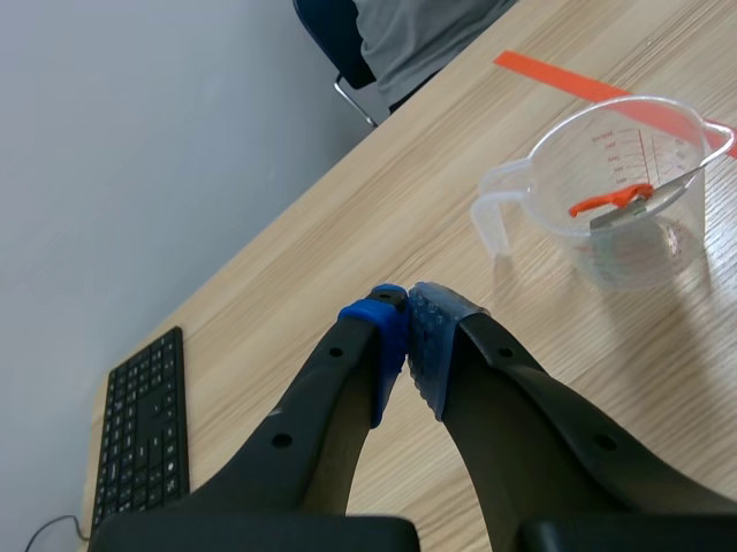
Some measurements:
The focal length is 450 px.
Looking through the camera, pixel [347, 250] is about 46.2 cm away.
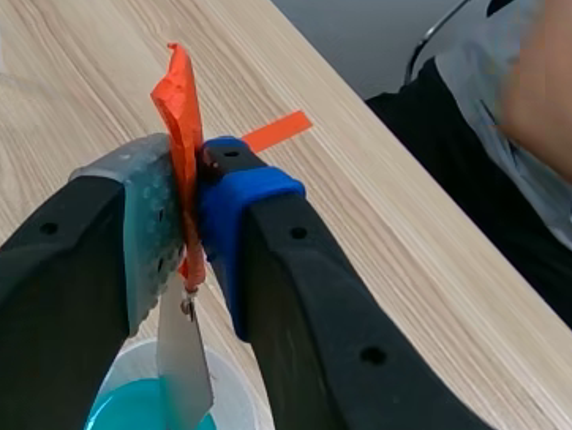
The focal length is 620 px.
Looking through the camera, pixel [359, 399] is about 6.4 cm away.
